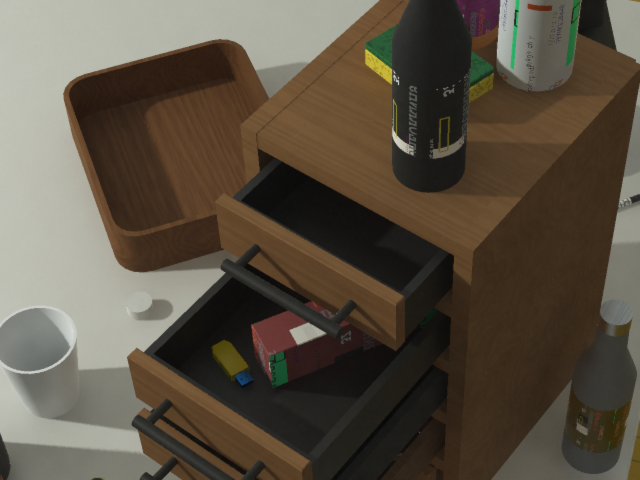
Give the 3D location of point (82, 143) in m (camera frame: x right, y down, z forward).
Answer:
(-0.282, -0.115, 1.748)

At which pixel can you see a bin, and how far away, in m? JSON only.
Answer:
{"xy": [164, 147], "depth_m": 1.824}

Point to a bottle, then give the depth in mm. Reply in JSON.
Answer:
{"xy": [601, 394], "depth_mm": 1396}

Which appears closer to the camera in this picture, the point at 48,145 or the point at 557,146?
the point at 557,146

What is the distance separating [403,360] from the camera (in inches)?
48.04

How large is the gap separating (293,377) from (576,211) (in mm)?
295

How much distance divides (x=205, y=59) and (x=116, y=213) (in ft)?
0.815

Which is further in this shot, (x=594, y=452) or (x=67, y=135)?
(x=67, y=135)

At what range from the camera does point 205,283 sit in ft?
5.524

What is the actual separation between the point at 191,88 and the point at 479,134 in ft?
2.400

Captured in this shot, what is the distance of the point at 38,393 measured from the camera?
59.96 inches

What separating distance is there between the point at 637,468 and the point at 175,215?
1.029 meters

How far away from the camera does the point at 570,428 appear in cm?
147.0

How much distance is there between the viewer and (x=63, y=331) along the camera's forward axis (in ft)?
5.099

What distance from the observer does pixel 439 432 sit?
1384mm

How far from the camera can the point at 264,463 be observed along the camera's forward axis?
46.41 inches

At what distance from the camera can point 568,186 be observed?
1.266 metres

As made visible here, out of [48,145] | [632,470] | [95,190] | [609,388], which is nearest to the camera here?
[609,388]

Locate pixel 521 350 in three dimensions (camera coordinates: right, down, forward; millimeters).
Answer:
(189, 104, 1378)
